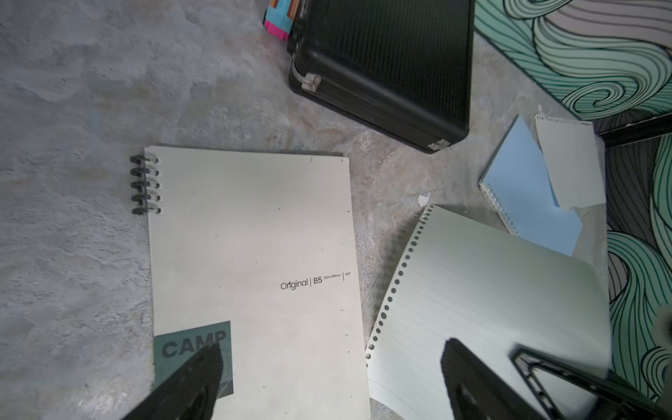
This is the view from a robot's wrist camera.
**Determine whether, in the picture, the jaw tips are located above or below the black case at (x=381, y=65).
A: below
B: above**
A

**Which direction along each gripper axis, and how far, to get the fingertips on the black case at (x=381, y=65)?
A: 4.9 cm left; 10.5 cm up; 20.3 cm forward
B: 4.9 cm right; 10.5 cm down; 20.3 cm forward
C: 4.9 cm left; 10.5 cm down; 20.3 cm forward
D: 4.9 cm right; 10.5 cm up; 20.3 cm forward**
D

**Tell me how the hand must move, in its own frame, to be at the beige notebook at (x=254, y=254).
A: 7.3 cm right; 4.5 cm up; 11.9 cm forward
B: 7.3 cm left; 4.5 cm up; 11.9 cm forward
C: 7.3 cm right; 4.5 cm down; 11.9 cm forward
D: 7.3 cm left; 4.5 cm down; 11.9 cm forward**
D

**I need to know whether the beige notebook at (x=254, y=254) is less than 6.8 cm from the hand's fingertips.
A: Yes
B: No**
B

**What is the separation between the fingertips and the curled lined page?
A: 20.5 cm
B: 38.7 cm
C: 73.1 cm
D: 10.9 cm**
A

